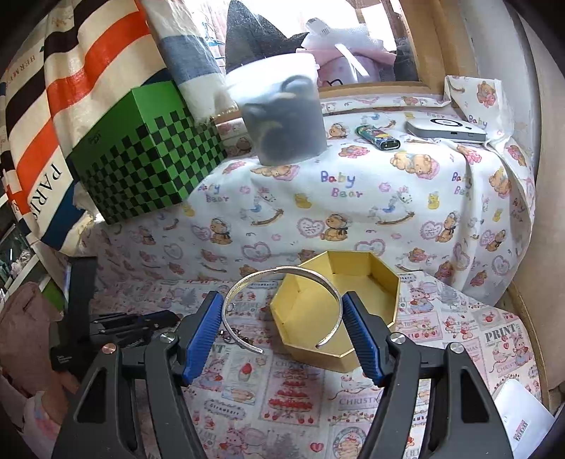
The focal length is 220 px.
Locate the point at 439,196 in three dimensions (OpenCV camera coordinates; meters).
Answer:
(0.152, -0.041, 0.167)

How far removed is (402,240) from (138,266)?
16.45 inches

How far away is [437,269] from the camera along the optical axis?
224 mm

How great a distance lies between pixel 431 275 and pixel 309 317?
0.556 feet

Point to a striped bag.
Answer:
[53, 88]

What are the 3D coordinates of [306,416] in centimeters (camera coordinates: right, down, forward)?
(2.0, 15.1, 13.7)

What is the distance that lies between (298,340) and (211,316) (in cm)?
13.0

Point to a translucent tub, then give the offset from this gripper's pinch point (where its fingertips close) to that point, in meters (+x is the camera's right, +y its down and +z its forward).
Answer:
[283, 109], offset (-0.001, -0.150, 0.039)

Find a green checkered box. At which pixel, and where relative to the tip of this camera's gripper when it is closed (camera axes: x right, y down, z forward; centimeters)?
(141,155), offset (-14.2, -11.9, 4.2)

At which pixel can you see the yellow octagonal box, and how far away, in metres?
(385,300), 0.204 metres

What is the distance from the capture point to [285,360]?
189mm

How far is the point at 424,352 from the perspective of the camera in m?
0.061

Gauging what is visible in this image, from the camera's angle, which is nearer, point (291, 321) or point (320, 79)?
point (291, 321)

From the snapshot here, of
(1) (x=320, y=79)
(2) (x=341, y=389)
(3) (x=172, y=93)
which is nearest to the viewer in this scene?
(2) (x=341, y=389)

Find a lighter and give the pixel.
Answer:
(378, 136)

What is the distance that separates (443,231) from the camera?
7.43 inches

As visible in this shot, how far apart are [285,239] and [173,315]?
183 mm

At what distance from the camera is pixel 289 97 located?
16.1 cm

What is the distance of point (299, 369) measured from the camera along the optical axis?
17.7 cm

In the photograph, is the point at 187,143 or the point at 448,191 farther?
the point at 187,143

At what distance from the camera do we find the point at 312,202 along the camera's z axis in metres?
0.202

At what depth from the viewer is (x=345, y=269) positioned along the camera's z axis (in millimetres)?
248

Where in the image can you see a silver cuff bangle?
[283,269]
